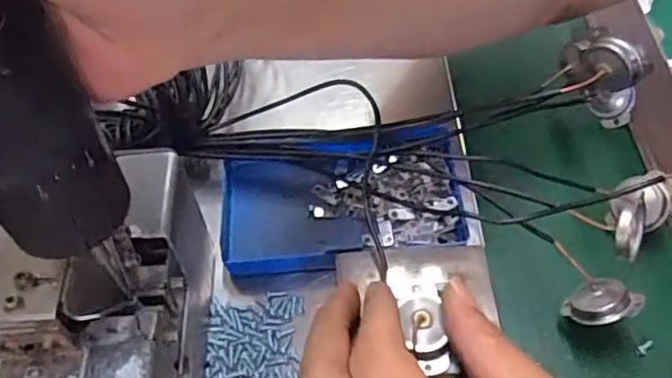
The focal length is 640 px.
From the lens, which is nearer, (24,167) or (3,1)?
(3,1)

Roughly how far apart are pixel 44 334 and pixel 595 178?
292 mm

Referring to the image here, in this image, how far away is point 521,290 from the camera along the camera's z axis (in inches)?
12.34

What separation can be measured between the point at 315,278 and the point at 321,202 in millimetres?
40

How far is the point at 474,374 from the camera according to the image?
0.222 m

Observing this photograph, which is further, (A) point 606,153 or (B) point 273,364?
(A) point 606,153

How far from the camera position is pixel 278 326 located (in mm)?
283

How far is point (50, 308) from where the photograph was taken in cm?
18.2

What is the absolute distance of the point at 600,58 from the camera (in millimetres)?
281

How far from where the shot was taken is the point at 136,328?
203mm

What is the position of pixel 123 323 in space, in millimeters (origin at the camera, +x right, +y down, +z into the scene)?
(-68, 43, 204)

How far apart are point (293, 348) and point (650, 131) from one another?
9.39 inches

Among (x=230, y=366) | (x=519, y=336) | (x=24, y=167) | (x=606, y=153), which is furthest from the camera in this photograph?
(x=606, y=153)

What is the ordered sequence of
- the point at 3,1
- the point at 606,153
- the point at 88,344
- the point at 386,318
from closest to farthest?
the point at 3,1 → the point at 88,344 → the point at 386,318 → the point at 606,153

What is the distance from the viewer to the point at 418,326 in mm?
235

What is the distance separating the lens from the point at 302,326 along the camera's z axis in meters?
0.284

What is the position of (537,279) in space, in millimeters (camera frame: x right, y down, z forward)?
(99, 45, 314)

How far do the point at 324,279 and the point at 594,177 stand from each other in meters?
0.169

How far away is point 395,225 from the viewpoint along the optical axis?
1.008ft

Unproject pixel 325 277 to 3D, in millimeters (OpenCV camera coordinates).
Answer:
(-5, 41, 297)

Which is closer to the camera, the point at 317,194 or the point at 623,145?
the point at 317,194

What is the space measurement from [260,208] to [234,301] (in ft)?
0.167
